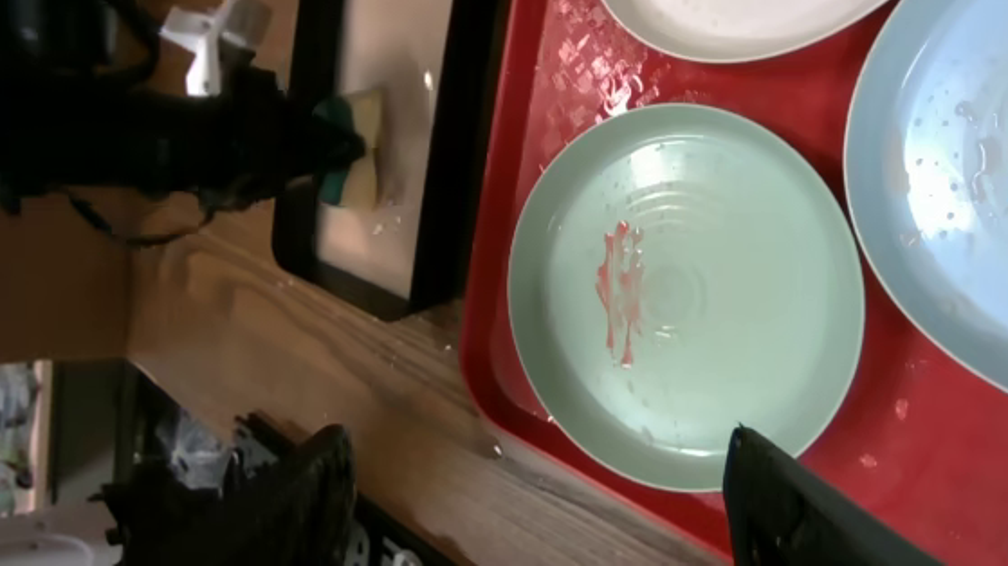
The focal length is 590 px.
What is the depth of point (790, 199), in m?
0.260
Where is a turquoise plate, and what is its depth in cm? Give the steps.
Position in the image: (691, 294)
Opposite edges: (523, 365), (846, 225)
Span in pixels = √((846 − 523)² + (365 − 225)²) = 352 px
Physical span ≈ 18.3 cm
Distance = focal length × physical span ÷ span in pixels = 590 × 18.3 ÷ 352 = 30.7 cm
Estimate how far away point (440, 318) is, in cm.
41.0
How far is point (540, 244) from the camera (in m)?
0.343
